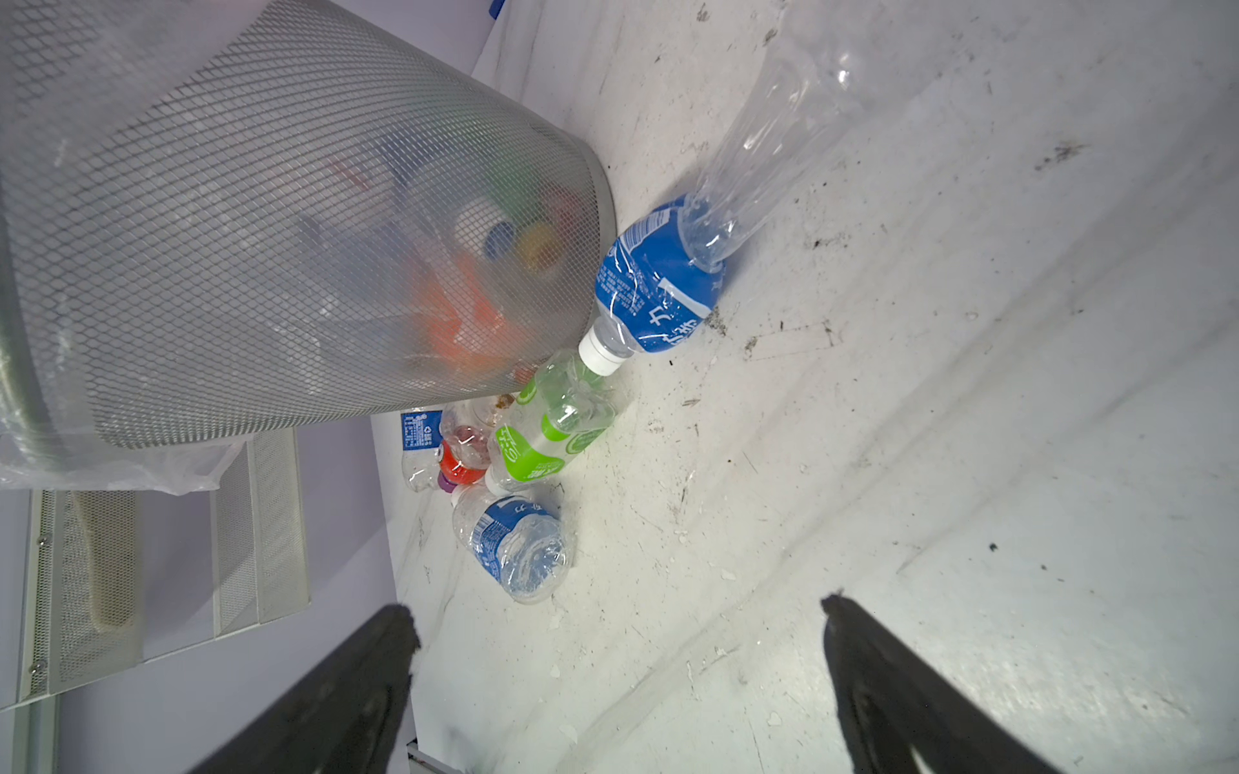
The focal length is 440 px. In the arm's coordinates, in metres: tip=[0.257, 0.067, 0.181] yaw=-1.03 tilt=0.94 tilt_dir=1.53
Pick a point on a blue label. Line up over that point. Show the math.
Blue label: at (655, 291)
Going straight down, the gripper lands at: (874, 486)
Offset right in the picture ~ -0.088 m
Offset up in the picture ~ 0.092 m
Picture right, in the arm's axes = (cos(yaw), sin(yaw)) = (cos(-1.03), sin(-1.03)) = (0.515, -0.857)
Picture up, in the arm's axes = (-sin(yaw), cos(yaw)) = (0.857, 0.515)
Move = offset right * picture right + offset up * picture up = -0.088 * (0.515, -0.857) + 0.092 * (0.857, 0.515) = (0.034, 0.123) m
Target = tip + move = (0.257, 0.067) + (0.034, 0.123) = (0.291, 0.190) m
Distance to move = sqrt(0.034**2 + 0.123**2) = 0.128 m
Lined up before moving (within 0.02 m)? 0.128 >= 0.02, so no
